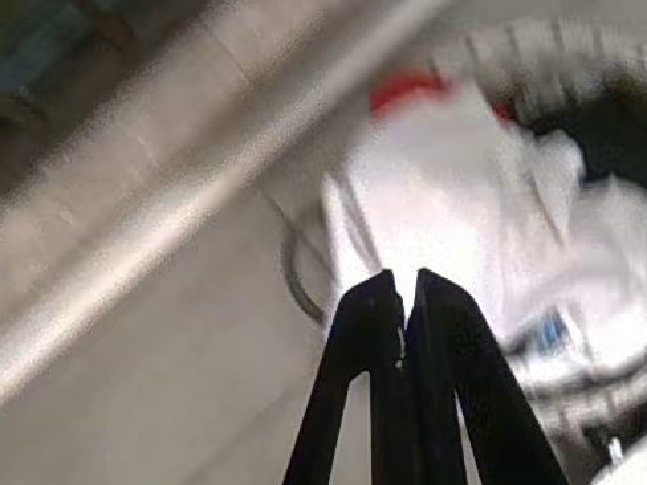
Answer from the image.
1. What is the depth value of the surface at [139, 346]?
around 124.6 centimetres
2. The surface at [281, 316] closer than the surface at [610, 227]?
no
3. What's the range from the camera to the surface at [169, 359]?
around 123.8 centimetres
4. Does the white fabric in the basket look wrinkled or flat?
Wrinkled
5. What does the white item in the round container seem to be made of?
It seems to be made of cloth.
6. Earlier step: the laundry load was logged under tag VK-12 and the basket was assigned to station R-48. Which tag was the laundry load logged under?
The laundry load was logged under tag VK-12.
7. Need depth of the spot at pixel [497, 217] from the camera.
around 76.7 centimetres
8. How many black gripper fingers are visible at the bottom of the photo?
There are two black gripper fingers.
